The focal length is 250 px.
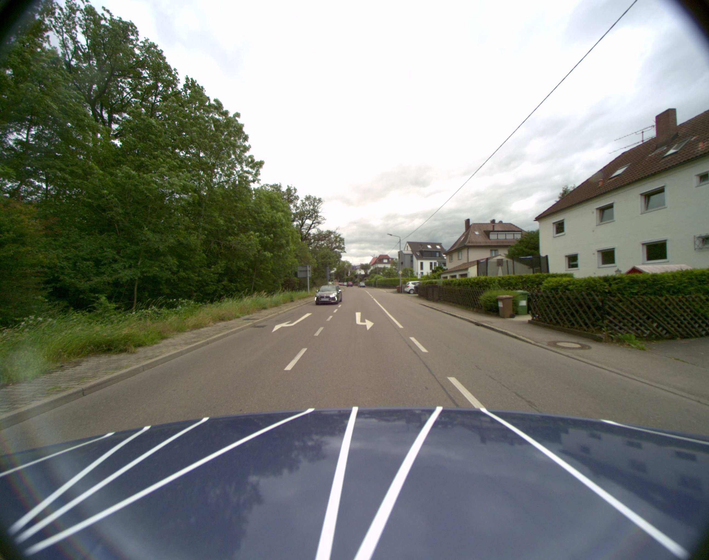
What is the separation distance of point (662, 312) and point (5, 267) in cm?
1678

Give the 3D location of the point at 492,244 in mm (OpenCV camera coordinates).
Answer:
(19792, -5470, 36041)

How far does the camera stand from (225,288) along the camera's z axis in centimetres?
1868

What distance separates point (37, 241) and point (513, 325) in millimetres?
15540

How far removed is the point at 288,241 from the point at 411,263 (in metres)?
54.9

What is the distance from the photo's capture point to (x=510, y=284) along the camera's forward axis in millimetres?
11786

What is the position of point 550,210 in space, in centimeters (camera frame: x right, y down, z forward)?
(1659, -615, 2126)

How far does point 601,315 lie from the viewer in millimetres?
6459

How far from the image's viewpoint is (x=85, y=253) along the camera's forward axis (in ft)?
35.3

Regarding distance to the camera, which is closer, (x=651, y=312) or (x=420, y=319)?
(x=651, y=312)

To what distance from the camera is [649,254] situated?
49.9ft

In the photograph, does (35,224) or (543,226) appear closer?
(35,224)

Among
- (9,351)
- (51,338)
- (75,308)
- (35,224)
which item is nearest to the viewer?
(9,351)

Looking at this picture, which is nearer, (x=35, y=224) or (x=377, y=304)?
(x=35, y=224)

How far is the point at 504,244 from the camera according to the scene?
36.2 meters

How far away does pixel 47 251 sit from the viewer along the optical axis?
421 inches

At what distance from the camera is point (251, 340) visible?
306 inches

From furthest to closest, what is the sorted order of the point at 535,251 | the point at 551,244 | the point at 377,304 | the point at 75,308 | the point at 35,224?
the point at 535,251 > the point at 551,244 > the point at 377,304 > the point at 75,308 > the point at 35,224

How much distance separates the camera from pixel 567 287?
742cm

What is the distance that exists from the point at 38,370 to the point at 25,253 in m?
4.85

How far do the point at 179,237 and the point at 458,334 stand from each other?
15.5 meters

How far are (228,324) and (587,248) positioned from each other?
23.0 m

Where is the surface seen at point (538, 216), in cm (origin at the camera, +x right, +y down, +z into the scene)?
(1603, -577, 2188)
